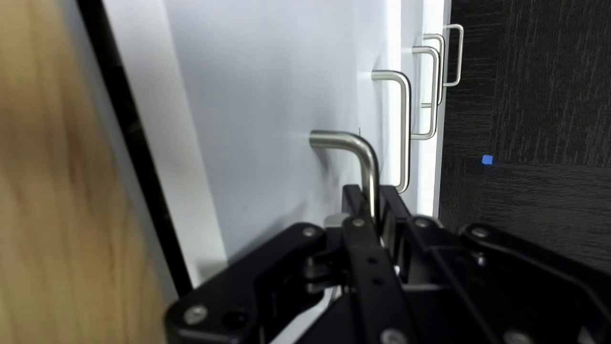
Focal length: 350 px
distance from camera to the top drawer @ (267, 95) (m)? Approximately 0.133m.
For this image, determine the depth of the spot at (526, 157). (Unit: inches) Approximately 32.9in.
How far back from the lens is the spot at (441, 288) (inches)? Approximately 3.8in.
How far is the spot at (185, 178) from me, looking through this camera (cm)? Approximately 10.1cm.
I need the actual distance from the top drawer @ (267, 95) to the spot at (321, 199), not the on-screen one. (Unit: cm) Approximately 7.2cm.
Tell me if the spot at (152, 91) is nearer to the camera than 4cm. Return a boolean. False
